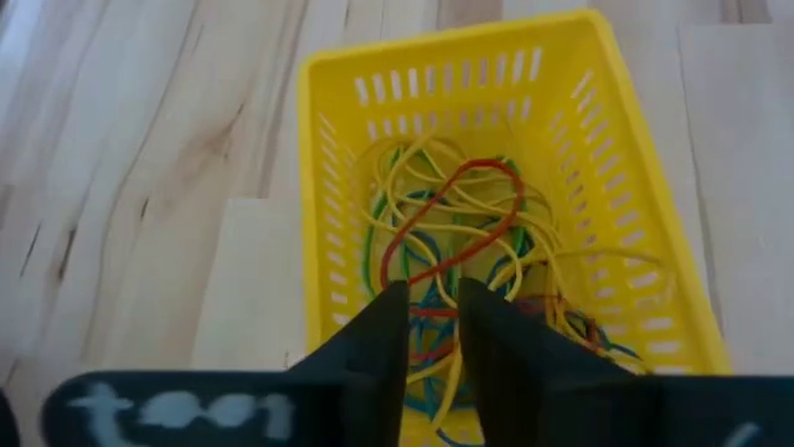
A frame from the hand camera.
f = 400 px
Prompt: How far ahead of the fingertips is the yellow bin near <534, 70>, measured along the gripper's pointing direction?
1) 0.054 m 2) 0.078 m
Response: 2) 0.078 m

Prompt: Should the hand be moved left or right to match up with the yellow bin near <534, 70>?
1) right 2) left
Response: 1) right

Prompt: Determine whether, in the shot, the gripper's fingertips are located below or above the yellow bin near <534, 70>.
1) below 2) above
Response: 1) below

